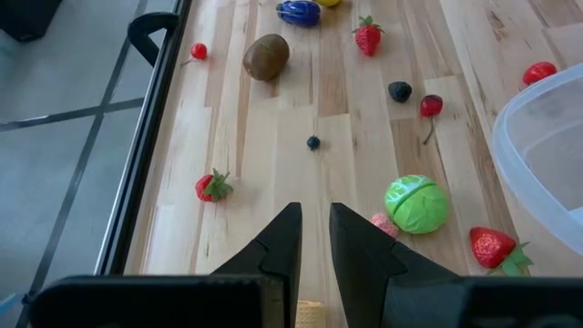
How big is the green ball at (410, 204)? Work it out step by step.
Physical size ≈ 5.1 cm
Opposite edges: (385, 204), (447, 204)
Size in pixels = 447 - 385 = 62 px
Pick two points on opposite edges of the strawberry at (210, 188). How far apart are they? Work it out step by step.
Physical size ≈ 3.8 cm
Opposite edges: (198, 197), (226, 178)
Size in pixels = √((226 - 198)² + (197 - 178)²) = 34 px
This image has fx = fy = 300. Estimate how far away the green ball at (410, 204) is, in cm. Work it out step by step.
Distance = focal length × physical size / size in pixels = 300 × 5.1 / 62 = 24.7 cm
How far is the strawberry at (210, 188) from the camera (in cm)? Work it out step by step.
Distance = focal length × physical size / size in pixels = 300 × 3.8 / 34 = 33.5 cm
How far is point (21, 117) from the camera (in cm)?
213.2
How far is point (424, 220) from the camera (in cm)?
25.0
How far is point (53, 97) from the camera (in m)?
2.13
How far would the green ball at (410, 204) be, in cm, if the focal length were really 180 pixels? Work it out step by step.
Distance = focal length × physical size / size in pixels = 180 × 5.1 / 62 = 14.8 cm
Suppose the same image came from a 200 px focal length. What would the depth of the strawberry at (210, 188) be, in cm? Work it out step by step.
Distance = focal length × physical size / size in pixels = 200 × 3.8 / 34 = 22.4 cm
